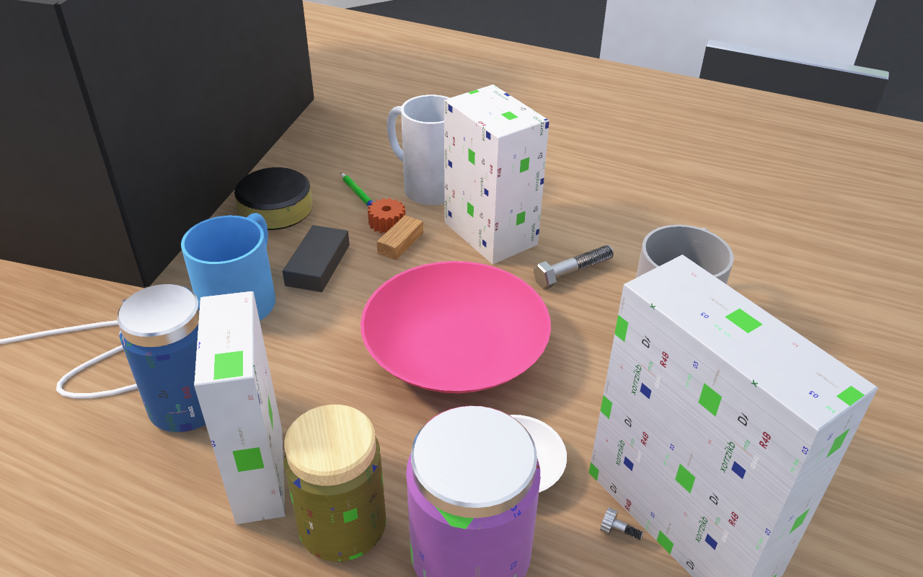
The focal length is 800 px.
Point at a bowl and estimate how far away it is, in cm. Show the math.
Position in the image: (455, 326)
Opposite edges: (360, 327), (550, 327)
Size in the image = 550 - 360 = 190 px
Real size ~ 17.5 cm
Depth = focal length * real size / size in the image = 800 * 17.5 / 190 = 73.7 cm
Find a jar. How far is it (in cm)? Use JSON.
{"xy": [335, 482], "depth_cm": 53.4}
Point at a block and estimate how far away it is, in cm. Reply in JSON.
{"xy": [399, 237], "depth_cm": 87.3}
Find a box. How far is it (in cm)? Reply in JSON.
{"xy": [720, 423], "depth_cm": 50.1}
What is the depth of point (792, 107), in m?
1.148
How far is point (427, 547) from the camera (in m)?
0.540
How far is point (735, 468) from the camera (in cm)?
50.5
